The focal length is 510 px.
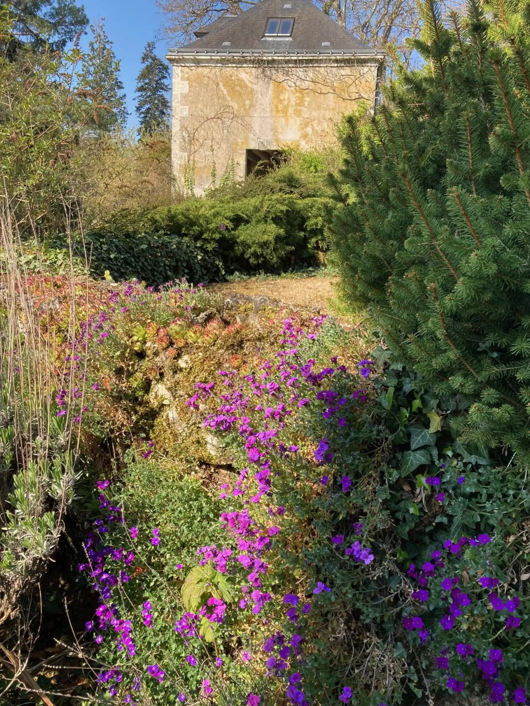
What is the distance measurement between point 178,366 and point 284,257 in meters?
7.04

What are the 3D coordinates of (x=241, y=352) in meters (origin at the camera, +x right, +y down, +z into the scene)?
(-0.16, 0.00, 3.48)

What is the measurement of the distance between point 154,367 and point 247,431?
1219 mm

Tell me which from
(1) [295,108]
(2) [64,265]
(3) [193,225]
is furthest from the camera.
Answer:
(1) [295,108]

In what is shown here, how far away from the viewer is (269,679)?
2.00 meters

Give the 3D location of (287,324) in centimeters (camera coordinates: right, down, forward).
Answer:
(15, -19, 349)

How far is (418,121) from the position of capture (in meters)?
2.72

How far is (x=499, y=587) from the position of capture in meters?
1.92

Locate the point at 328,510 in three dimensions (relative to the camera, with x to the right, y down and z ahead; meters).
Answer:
(0.28, 0.69, 2.24)

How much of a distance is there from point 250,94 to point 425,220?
13.2 m

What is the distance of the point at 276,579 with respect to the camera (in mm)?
2176

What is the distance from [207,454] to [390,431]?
3.76 ft

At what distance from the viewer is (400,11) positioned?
61.7ft

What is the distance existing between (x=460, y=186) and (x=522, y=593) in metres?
1.59

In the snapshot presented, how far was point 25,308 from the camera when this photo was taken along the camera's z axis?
2402mm

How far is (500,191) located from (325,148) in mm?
11009

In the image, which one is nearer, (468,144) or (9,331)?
(468,144)

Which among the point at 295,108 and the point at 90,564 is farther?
the point at 295,108

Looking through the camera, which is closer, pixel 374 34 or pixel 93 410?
pixel 93 410

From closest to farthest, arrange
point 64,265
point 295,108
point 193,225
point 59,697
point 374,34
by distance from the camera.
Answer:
point 59,697, point 64,265, point 193,225, point 295,108, point 374,34

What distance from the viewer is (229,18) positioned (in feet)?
49.9

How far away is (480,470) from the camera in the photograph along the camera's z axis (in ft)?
7.01

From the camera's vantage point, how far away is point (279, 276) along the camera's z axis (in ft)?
31.3
